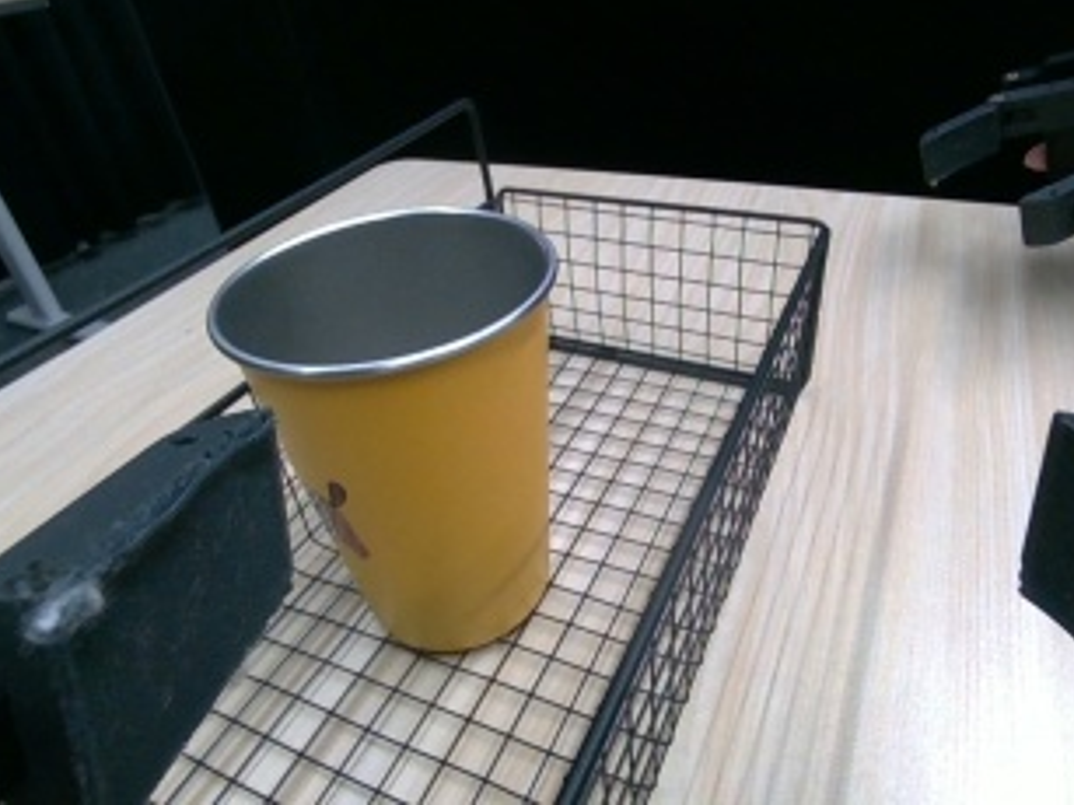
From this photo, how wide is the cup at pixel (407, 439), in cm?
approx. 6.8cm

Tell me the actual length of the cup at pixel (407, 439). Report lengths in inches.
approx. 4.7in

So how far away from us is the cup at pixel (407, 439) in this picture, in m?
approx. 0.170m

